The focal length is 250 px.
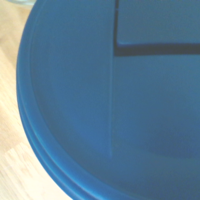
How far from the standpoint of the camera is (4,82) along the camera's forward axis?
39.9 centimetres

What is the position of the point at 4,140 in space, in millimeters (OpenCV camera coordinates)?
(-155, 65, 408)

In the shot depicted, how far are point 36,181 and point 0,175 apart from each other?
0.196 feet

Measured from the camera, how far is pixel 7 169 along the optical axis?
0.41 m

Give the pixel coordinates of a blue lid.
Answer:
(129, 103)

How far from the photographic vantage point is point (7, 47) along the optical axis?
392mm

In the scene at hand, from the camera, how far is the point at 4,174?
1.355ft

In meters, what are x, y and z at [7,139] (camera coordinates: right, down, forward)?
(-0.150, 0.064, 0.408)

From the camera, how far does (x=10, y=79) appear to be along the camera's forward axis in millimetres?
401

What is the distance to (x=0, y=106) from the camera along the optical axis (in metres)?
0.40

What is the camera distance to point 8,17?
38.2cm

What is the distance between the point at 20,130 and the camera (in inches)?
15.88
